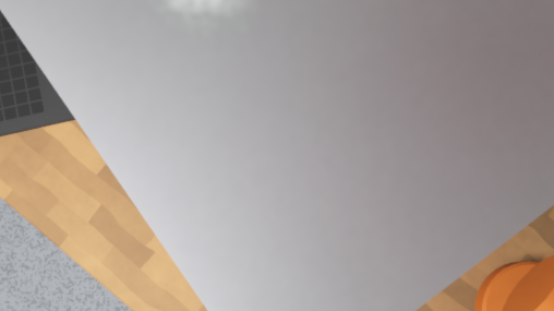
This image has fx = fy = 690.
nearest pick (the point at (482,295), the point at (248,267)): point at (248,267)
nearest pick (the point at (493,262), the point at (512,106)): point at (512,106)
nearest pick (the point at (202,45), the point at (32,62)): point at (202,45)
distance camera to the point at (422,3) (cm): 27.7
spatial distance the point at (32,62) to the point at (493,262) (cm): 70.2
